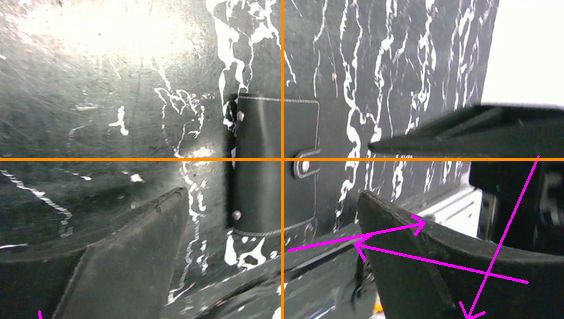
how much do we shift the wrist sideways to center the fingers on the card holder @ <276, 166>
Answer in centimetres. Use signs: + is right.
0.2
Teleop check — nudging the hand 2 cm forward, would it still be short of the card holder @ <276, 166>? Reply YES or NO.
YES
